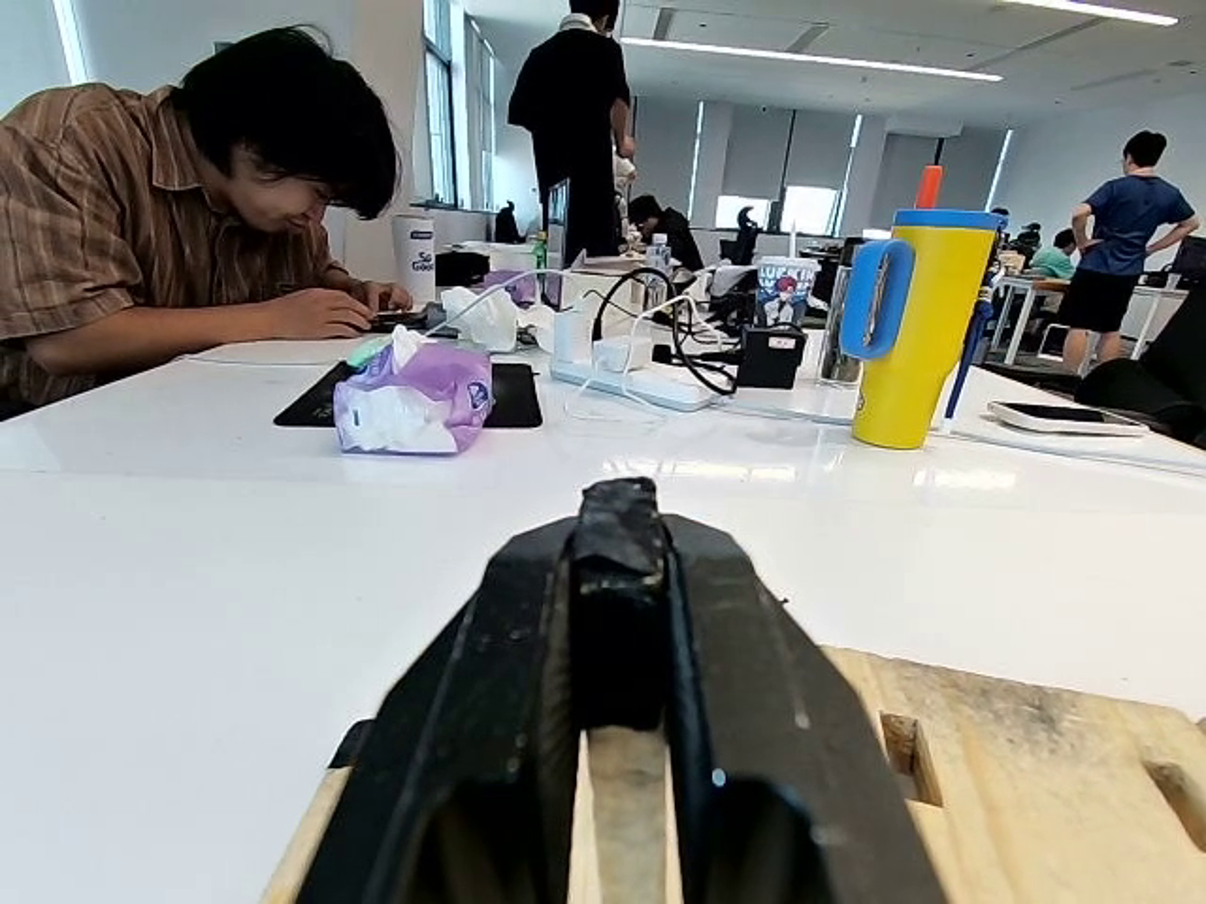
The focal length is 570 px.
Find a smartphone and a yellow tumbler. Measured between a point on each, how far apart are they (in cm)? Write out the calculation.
Smartphone: at (1041, 419), depth ≈ 57.0 cm
Yellow tumbler: at (935, 253), depth ≈ 48.0 cm
Difference across the image ≈ 20.2 cm
Depth difference = 57.0 - 48.0 = 9.0 cm
Total distance = √(difference across the image² + depth difference²) = √(20.2² + 9.0²) = 22.1 cm
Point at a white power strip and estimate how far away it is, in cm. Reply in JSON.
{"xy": [664, 385], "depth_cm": 60.3}
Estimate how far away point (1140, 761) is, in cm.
17.5
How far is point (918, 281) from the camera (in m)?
0.49
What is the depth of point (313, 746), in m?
0.20
